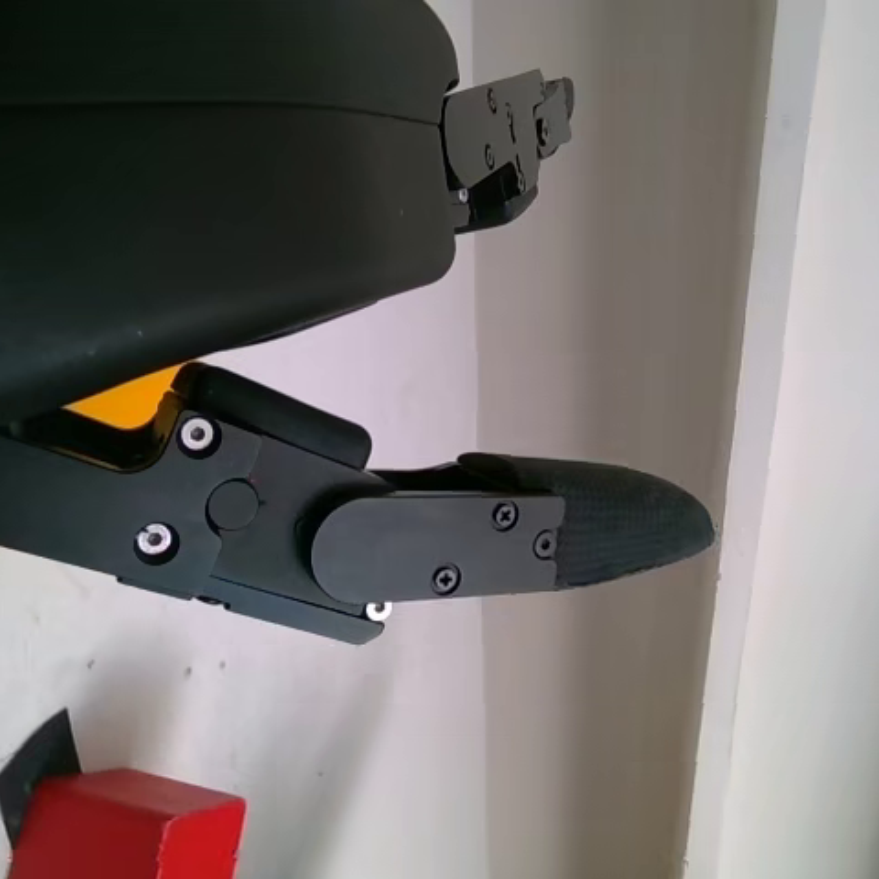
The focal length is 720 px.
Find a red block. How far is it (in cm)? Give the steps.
Position in the image: (129, 830)
Endpoints: (22, 824), (244, 824)
Size in pixels = 244 − 22 = 222 px
Actual size ≈ 5.9 cm
Depth = focal length × actual size / size in pixels = 720 × 5.9 / 222 = 19.1 cm
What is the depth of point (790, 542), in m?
0.524
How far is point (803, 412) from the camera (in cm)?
49.2
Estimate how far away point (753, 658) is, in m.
0.561
